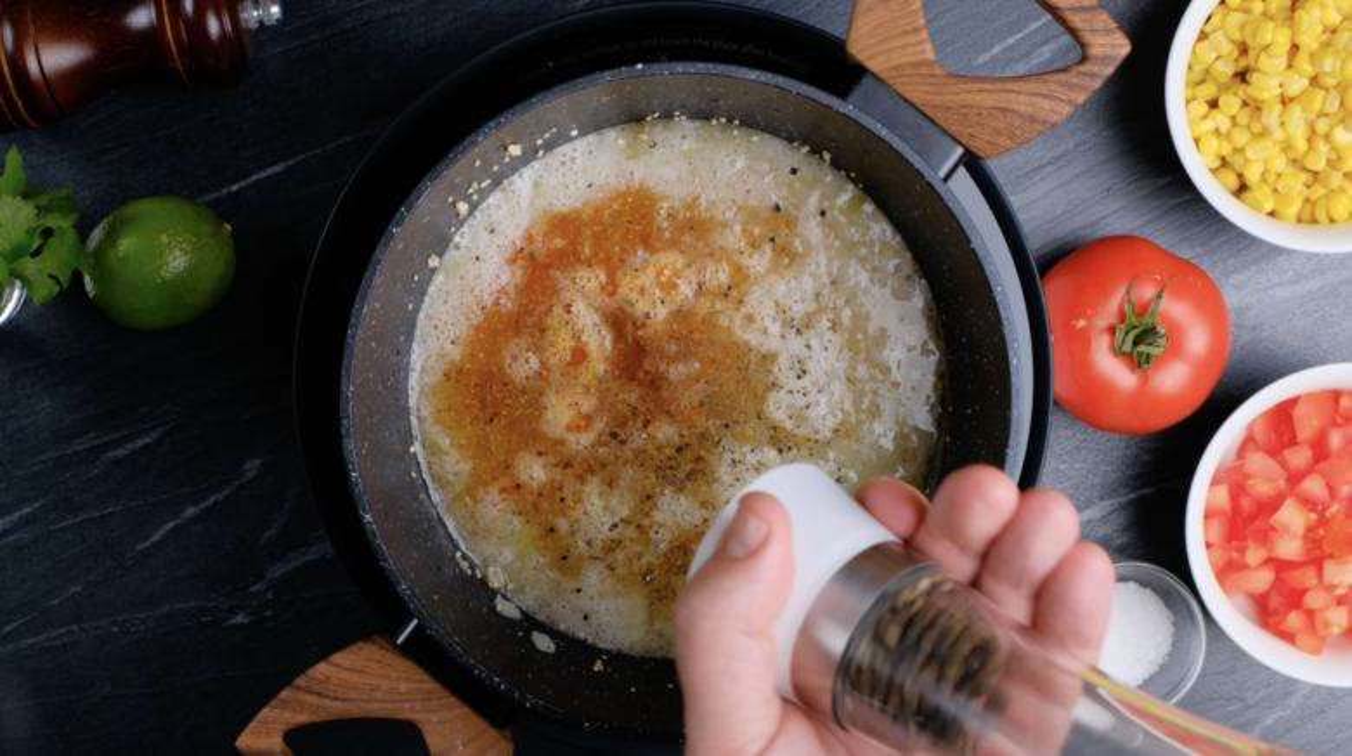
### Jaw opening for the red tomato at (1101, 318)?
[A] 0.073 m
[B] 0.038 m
A

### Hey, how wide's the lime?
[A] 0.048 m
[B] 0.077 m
A

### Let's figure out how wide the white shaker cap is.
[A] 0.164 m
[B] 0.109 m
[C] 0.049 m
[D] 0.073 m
C

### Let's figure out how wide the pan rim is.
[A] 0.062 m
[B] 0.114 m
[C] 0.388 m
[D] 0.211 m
D

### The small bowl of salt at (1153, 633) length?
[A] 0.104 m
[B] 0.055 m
B

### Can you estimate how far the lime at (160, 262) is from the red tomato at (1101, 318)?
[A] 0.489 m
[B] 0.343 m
B

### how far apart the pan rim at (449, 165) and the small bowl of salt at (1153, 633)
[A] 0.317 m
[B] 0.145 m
A

